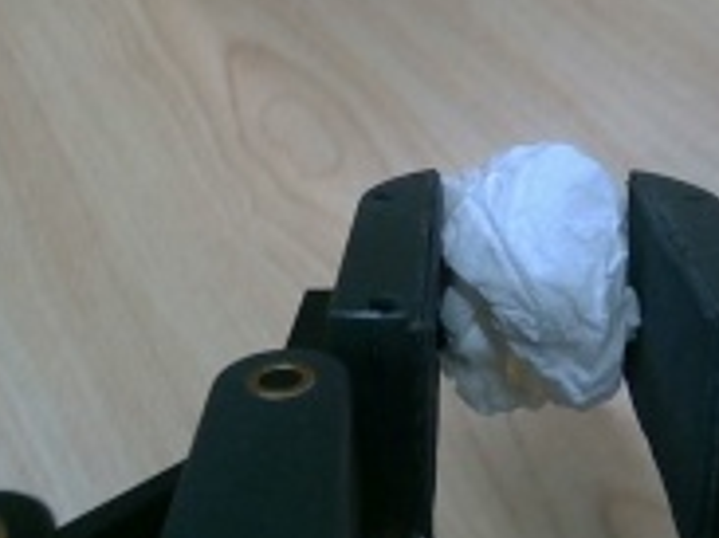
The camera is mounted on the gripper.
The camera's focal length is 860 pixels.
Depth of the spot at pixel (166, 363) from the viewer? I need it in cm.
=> 17.2
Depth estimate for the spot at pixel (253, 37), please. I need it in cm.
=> 19.8
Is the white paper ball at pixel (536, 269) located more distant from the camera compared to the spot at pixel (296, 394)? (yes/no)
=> Yes.
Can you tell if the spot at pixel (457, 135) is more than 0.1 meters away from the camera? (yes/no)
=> Yes.
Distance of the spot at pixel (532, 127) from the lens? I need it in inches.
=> 6.6
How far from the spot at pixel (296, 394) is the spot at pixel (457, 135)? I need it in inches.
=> 4.4
